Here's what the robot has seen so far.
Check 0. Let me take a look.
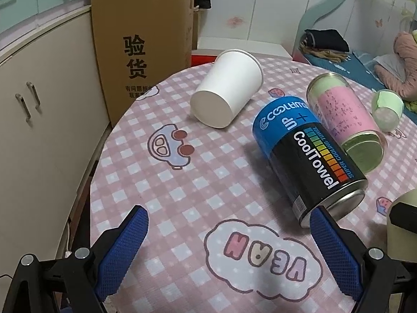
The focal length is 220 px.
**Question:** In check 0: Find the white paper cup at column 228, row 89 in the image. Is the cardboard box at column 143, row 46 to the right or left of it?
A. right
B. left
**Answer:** B

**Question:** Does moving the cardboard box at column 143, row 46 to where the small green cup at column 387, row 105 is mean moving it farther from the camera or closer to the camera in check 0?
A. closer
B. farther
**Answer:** A

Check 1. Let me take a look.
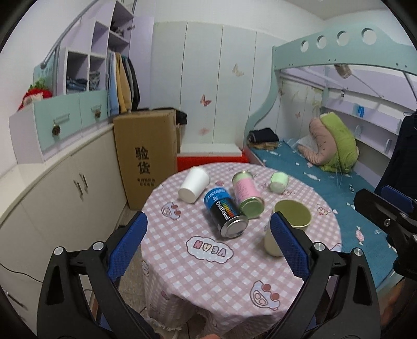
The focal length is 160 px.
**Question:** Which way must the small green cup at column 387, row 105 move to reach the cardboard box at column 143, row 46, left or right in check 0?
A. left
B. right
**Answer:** A

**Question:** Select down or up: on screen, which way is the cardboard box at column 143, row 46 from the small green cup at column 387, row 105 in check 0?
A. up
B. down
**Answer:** A

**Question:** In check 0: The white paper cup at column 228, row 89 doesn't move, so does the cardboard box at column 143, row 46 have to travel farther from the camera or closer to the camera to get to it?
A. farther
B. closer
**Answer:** B

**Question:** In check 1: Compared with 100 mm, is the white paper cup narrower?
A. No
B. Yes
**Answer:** B

